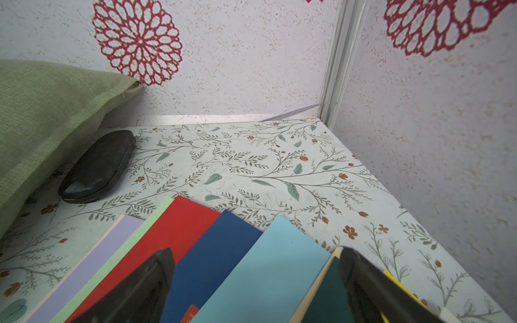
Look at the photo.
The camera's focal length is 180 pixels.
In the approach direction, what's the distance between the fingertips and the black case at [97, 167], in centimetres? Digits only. 16.1
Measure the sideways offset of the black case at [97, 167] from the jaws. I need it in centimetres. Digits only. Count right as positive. -22.9
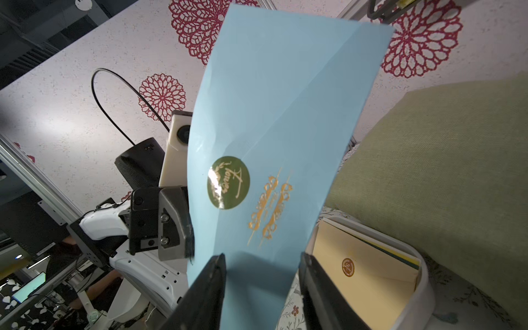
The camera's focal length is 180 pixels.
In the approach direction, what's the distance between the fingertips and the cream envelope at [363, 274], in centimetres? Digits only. 14.4
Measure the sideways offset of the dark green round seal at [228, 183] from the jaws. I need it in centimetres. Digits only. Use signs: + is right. -2.0
